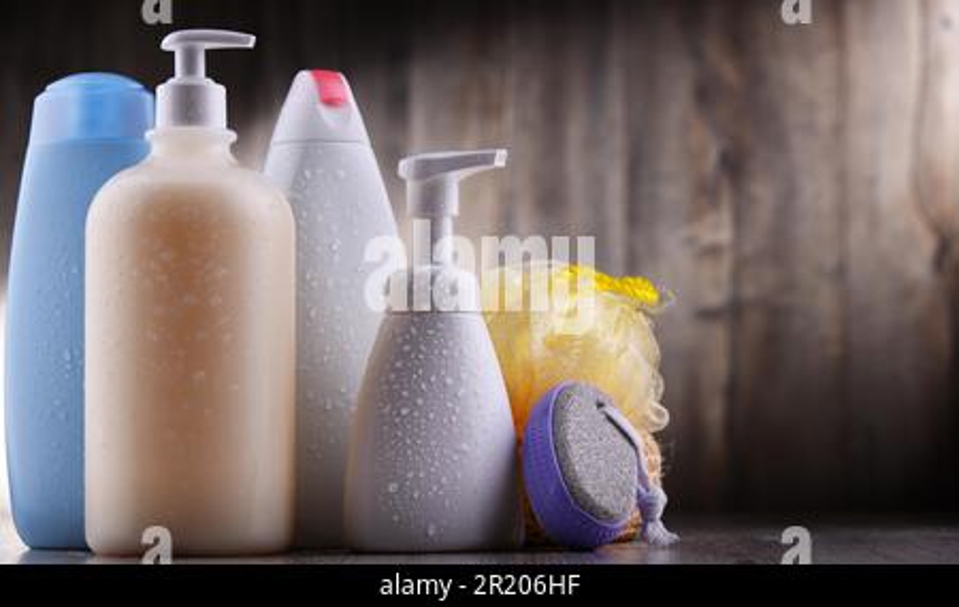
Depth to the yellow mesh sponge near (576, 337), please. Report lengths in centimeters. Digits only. 102.6
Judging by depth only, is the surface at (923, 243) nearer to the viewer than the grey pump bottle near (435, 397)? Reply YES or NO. NO
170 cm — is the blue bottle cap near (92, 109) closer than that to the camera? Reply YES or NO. YES
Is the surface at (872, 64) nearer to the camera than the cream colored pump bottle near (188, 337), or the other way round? cream colored pump bottle near (188, 337)
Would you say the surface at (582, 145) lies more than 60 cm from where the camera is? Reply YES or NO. YES
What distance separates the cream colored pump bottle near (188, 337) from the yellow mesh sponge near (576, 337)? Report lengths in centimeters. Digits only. 18.7
